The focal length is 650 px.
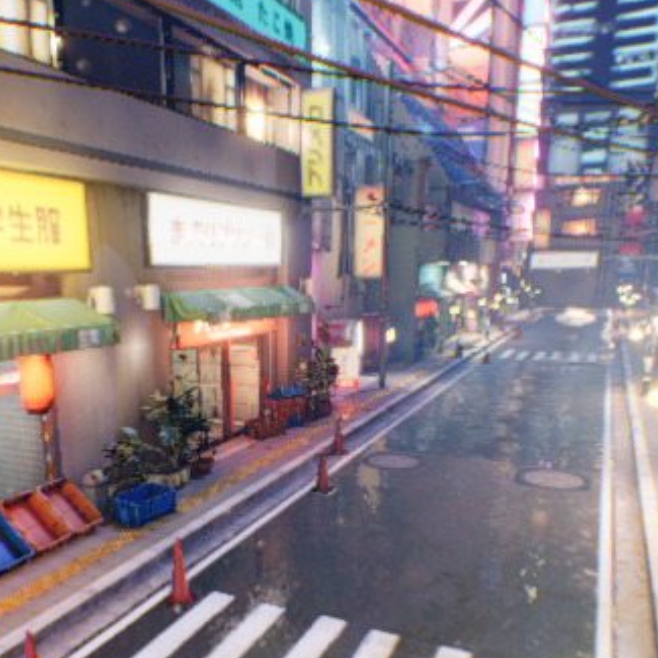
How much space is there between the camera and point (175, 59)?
13442mm

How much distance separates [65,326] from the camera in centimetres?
871

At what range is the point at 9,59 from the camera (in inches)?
346

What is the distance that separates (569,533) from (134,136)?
9635mm

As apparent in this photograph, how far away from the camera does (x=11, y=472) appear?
10.3 metres

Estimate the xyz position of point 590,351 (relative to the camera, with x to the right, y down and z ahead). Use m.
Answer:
(12.83, 1.39, 33.99)

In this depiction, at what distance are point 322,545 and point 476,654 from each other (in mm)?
3294

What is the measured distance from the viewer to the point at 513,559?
30.5 ft

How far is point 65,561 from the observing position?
27.4 ft

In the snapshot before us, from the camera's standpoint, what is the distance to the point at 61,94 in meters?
9.68

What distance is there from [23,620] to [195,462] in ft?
18.5

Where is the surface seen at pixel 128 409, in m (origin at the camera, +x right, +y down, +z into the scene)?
(-3.68, 1.50, 11.43)

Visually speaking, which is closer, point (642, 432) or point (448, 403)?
point (642, 432)

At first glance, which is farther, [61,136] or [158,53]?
[158,53]

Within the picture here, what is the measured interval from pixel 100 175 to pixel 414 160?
12474mm

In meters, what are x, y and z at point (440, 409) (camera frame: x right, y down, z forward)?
(3.27, 2.54, 19.73)

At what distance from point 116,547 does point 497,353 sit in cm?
2701

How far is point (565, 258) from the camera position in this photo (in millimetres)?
70770

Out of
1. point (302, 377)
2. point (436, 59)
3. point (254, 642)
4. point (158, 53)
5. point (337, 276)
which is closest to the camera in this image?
point (254, 642)

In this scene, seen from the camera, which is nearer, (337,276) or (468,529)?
(468,529)

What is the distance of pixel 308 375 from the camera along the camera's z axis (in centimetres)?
1704

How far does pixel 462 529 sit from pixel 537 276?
65095 millimetres

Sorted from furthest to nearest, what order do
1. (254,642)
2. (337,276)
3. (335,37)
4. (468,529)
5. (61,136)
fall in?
(337,276), (335,37), (468,529), (61,136), (254,642)
